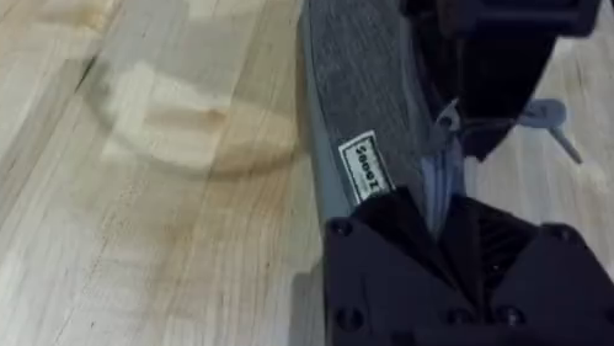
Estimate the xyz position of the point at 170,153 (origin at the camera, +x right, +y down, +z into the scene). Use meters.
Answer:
(-0.078, -0.011, 0.259)

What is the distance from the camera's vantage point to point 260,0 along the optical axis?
32.8 centimetres

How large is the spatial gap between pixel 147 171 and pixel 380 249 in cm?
15.6

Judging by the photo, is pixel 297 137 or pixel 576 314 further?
pixel 297 137

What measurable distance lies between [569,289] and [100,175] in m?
0.225

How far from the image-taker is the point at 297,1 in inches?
13.07

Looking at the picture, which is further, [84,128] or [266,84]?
[266,84]

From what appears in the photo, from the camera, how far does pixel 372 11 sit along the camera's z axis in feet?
0.736

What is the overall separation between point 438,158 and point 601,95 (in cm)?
22.8

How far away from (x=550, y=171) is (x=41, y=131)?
12.18 inches

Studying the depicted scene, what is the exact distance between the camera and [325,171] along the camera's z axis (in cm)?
23.4

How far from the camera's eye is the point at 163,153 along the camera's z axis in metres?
0.258

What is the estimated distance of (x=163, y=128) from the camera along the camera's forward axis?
266 mm

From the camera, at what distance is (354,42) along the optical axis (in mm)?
233

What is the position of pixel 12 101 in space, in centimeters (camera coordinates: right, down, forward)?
(-17.0, -4.1, 26.2)

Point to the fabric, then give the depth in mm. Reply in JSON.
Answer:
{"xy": [438, 184], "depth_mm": 175}

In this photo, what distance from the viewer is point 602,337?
0.101 metres

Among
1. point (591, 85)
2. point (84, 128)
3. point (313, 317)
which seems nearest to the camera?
point (313, 317)
